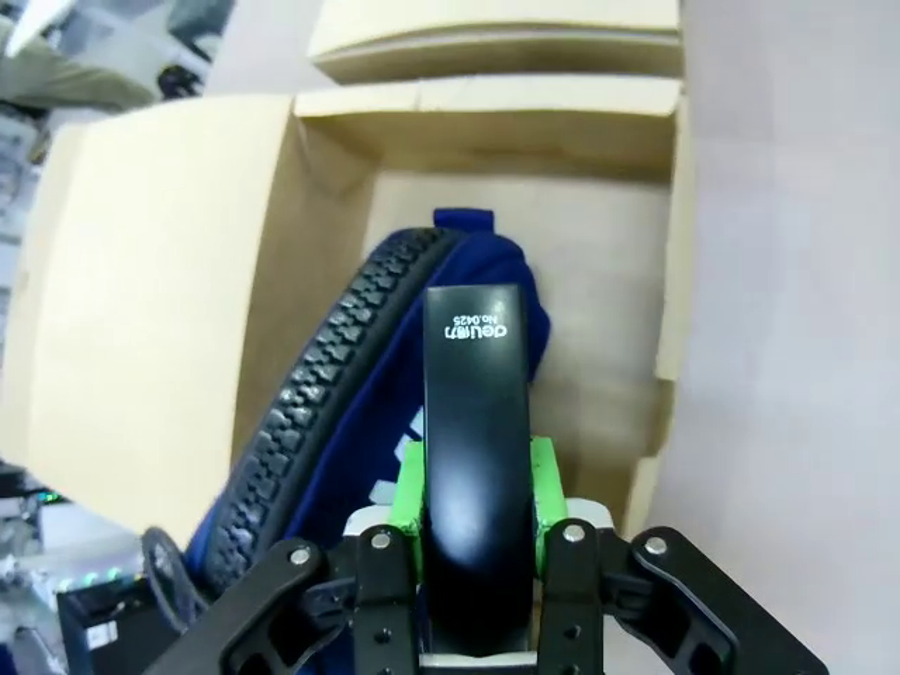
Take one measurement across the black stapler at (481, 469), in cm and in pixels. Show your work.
Physical size ~ 2.5 cm
Edges: (425, 469), (530, 469)
Size in the image = 530 - 425 = 105 px
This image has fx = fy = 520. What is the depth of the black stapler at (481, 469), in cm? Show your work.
Distance from the camera = focal length * physical size / size in the image = 520 * 2.5 / 105 = 12.4 cm
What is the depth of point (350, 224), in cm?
28.9
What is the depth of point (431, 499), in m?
0.12
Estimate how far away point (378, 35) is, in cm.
20.7
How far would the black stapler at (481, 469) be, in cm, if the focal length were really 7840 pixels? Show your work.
Distance from the camera = focal length * physical size / size in the image = 7840 * 2.5 / 105 = 186.7 cm
